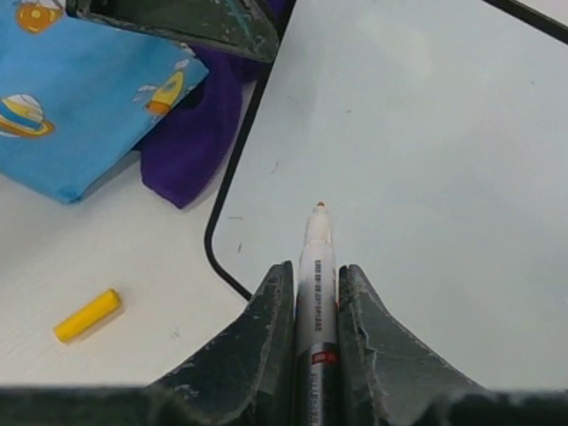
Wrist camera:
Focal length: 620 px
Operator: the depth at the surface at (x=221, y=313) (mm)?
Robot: Roughly 384 mm
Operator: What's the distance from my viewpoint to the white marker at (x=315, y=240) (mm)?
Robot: Roughly 169 mm
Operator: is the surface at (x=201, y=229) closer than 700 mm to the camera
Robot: Yes
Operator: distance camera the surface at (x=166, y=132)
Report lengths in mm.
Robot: Roughly 421 mm
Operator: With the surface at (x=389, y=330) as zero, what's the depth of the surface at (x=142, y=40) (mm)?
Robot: Roughly 352 mm
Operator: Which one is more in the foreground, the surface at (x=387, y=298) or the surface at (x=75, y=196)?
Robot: The surface at (x=387, y=298)
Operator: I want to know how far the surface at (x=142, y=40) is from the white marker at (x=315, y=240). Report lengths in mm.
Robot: Roughly 331 mm
